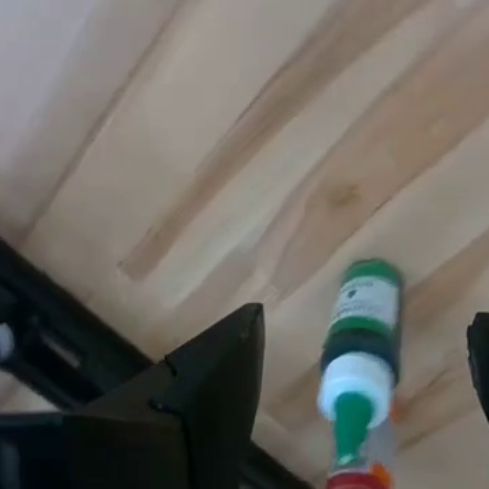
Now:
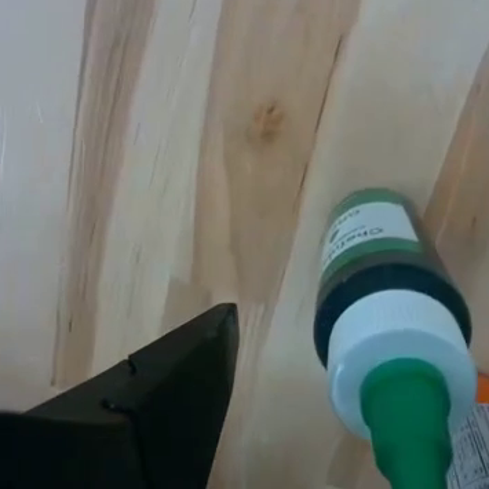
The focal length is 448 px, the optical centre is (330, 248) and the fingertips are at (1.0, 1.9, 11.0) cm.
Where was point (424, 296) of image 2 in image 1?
[380, 361]
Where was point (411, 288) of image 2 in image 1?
[376, 354]
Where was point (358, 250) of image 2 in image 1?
[361, 320]
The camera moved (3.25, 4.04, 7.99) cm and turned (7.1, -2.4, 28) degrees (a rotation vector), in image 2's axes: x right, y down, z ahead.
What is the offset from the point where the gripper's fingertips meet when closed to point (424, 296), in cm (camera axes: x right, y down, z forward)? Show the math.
Match in image 1: (380, 361)
Lens distortion: small
With the camera's turn undone = (380, 361) rotated by (-7.1, 2.4, -28) degrees = (464, 378)
Parallax in y = 378 − 296 = 82 px
Pixels from centre = 378 − 248 = 130 px
Depth = (focal length × move down − pixels from centre × move ahead) ÷ parallax = (448 × 4.04 − 130 × 7.99) ÷ 82 = (1809.92 − 1038.7) ÷ 82 = 771.22 ÷ 82 = 9.4 cm
Right of the camera = (x − centre x) × depth ÷ focal length = (424 − 330) × 9.4 ÷ 448 = 2.0 cm
Down from the camera = (y − centre y) × depth ÷ focal length = (296 − 248) × 9.4 ÷ 448 = 1.0 cm
Offset = (right, down, depth) − fingertips = (2.0, 1.0, 9.4) − (1.0, 1.9, 11.0) = (1.0, -0.9, -1.6) cm
Between the fingers? maybe
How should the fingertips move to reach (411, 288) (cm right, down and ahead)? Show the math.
Match in image 1: (376, 354)
Lens distortion: small
With the camera's turn undone = (376, 354) rotated by (-7.1, 2.4, -28) degrees = (456, 373)
Parallax in y = 373 − 288 = 85 px
Pixels from centre = 373 − 248 = 125 px
Depth = (focal length × move down − pixels from centre × move ahead) ÷ parallax = (448 × 4.04 − 125 × 7.99) ÷ 85 = (1809.92 − 998.75) ÷ 85 = 811.17 ÷ 85 = 9.5 cm
Right of the camera = (x − centre x) × depth ÷ focal length = (411 − 330) × 9.5 ÷ 448 = 1.7 cm
Down from the camera = (y − centre y) × depth ÷ focal length = (288 − 248) × 9.5 ÷ 448 = 0.8 cm
Offset = (right, down, depth) − fingertips = (1.7, 0.8, 9.5) − (1.0, 1.9, 11.0) = (0.7, -1.1, -1.5) cm
Between the fingers? maybe
